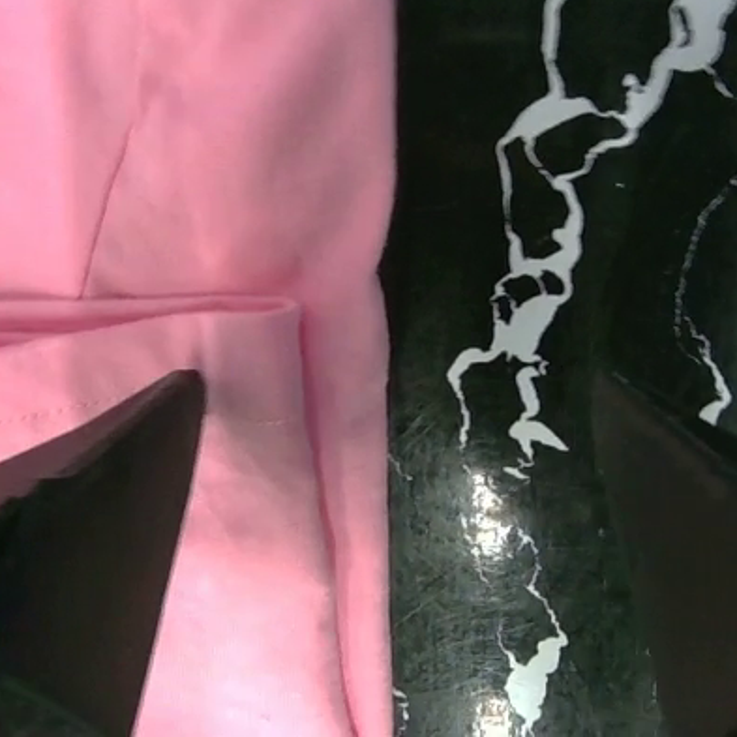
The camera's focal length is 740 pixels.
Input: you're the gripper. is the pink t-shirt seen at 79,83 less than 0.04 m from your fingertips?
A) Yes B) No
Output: B) No
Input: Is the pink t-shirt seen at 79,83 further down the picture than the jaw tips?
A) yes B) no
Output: B) no
